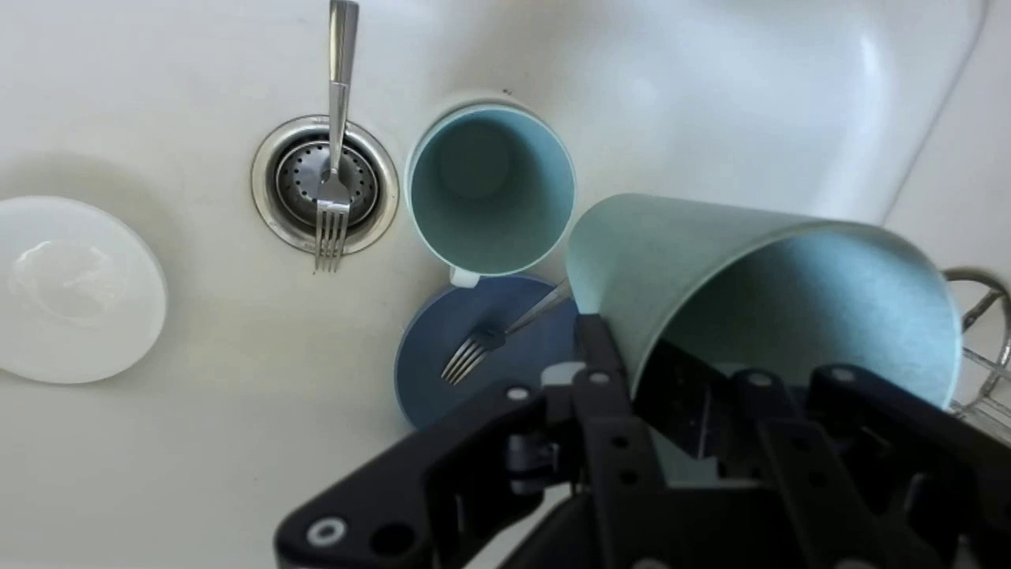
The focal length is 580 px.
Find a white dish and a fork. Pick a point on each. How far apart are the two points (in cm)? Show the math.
White dish: at (74, 292), depth: about 43.5 cm
Fork: at (337, 150), depth: about 45.1 cm
Offset across the image: about 22.2 cm
Depth offset = 45.1 - 43.5 = 1.6 cm
Distance = sqrt(offset across the image^2 + depth offset^2) = sqrt(22.2^2 + 1.6^2) = 22.3 cm
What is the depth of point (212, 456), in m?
0.439
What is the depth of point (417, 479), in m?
0.095
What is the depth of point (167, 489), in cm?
40.4
